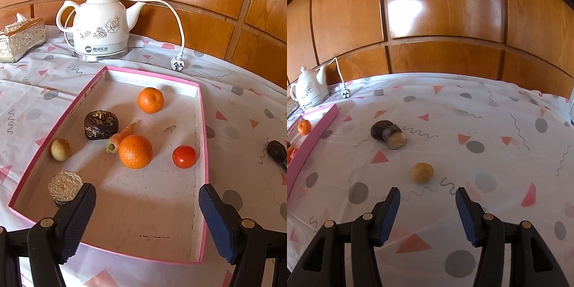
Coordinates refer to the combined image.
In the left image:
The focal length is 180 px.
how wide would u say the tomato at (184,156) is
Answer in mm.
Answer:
About 30 mm
